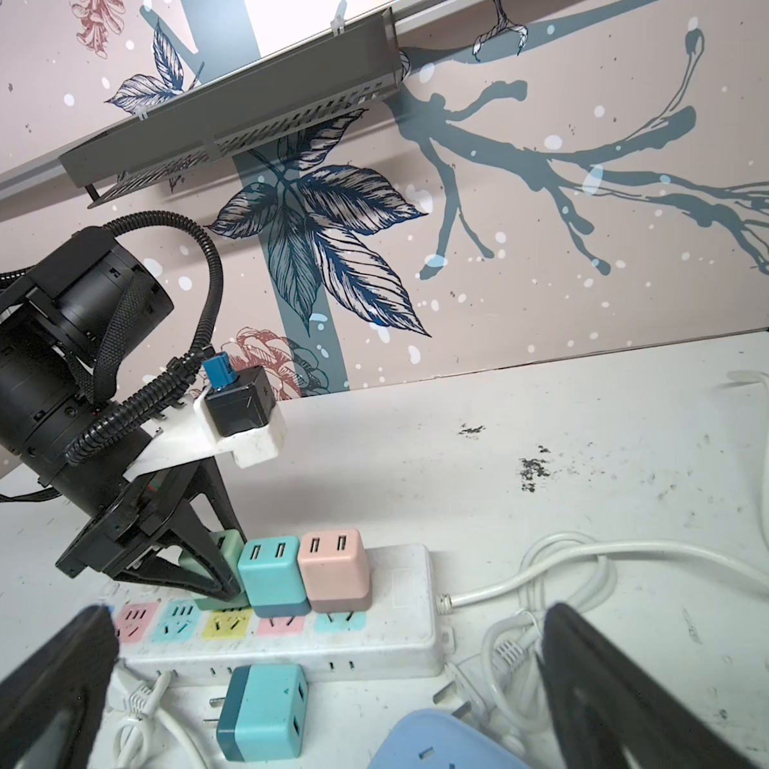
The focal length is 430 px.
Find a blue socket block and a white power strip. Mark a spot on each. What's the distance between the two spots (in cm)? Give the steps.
Blue socket block: pixel (267, 564), depth ≈ 28.2 cm
White power strip: pixel (382, 642), depth ≈ 26.2 cm
Gap across the image ≈ 8.1 cm
Depth gap = 28.2 - 26.2 = 2.0 cm
Total distance = √(gap across the image² + depth gap²) = √(8.1² + 2.0²) = 8.3 cm
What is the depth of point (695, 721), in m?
0.063
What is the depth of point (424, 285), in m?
0.627
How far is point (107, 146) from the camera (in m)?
0.486
